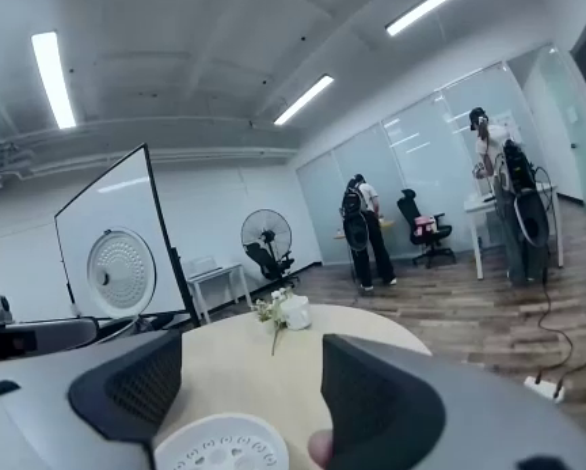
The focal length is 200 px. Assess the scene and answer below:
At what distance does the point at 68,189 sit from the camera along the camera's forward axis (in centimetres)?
187.0

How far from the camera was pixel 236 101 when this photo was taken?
3410mm

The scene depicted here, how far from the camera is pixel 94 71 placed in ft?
4.480

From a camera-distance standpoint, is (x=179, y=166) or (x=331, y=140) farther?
(x=331, y=140)

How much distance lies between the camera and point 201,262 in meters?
2.712

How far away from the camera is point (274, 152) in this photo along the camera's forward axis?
13.434 feet

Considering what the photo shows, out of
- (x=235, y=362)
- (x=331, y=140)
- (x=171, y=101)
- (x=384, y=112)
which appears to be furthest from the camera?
(x=331, y=140)

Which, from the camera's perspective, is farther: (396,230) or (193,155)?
(396,230)

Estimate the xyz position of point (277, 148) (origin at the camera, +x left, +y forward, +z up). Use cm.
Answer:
(28.7, 408.0, 180.3)

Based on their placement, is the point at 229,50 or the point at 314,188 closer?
the point at 229,50

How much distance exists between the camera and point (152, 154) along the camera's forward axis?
2397 mm

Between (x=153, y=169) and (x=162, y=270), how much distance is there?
292.7 cm

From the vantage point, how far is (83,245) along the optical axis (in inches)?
35.72

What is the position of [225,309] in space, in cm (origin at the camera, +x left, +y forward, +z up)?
(111.4, 322.4, -127.6)

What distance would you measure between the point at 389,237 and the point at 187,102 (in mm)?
4280

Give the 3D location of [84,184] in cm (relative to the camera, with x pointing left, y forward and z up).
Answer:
(308.5, 205.0, 79.6)

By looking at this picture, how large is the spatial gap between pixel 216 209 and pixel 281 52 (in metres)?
2.878

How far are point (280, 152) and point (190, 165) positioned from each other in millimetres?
1883

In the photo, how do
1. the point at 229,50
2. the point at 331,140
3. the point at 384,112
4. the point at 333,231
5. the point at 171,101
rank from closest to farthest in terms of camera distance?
the point at 229,50, the point at 171,101, the point at 384,112, the point at 331,140, the point at 333,231

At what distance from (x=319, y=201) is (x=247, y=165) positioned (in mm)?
1742

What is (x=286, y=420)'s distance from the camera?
0.963 feet

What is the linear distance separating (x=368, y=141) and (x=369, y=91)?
2.933 ft

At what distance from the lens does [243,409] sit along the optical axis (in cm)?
33.0
